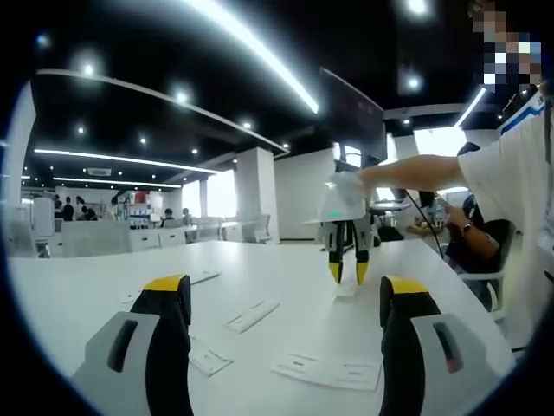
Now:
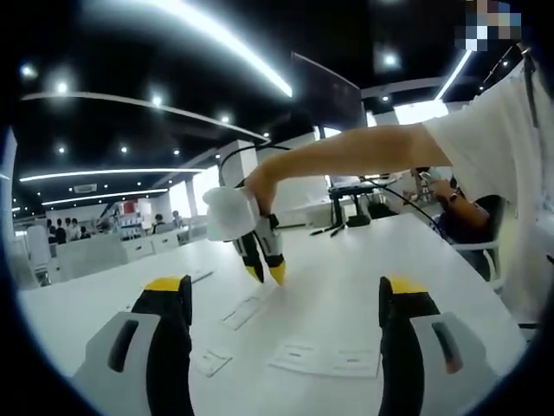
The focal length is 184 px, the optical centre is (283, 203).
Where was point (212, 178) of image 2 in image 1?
[227, 182]
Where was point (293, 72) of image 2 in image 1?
[320, 87]
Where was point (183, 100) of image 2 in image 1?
[207, 101]
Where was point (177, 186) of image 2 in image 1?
[191, 185]
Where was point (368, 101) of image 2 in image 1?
[389, 123]
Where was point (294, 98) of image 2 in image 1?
[319, 113]
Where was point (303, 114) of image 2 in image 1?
[325, 130]
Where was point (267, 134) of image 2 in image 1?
[286, 145]
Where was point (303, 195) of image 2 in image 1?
[315, 210]
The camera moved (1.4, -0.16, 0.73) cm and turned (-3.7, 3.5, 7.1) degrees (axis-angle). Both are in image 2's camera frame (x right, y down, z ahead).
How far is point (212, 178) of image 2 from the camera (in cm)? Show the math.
Match in image 1: (227, 182)
Lens distortion: small
Without the rotation = (227, 182) rotated by (3.7, -3.5, -7.1) degrees = (211, 177)
Parallax in x = 211 - 212 = -1 px, too small to triangulate
Depth ≈ 529.1 cm
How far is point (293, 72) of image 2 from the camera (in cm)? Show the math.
Match in image 1: (320, 87)
Lens distortion: too large to triangulate
Depth ≈ 66.3 cm
